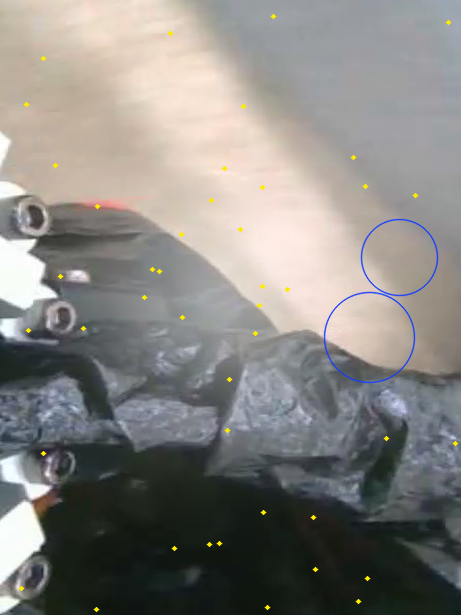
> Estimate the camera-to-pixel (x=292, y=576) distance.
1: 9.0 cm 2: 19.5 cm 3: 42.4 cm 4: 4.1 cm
2
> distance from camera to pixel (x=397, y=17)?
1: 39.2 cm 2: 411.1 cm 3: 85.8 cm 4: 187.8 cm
1
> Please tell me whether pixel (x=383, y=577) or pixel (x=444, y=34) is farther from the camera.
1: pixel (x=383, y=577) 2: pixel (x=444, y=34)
2
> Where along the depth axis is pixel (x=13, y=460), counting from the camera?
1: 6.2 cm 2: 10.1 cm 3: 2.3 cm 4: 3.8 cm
2
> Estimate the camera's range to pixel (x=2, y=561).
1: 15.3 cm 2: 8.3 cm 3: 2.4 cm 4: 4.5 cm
2
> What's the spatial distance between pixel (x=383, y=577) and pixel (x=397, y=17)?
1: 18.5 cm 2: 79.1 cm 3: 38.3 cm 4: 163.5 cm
3
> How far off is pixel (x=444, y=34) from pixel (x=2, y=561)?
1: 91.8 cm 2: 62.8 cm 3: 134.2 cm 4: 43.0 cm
4
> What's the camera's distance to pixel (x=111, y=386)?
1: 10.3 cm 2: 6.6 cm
1
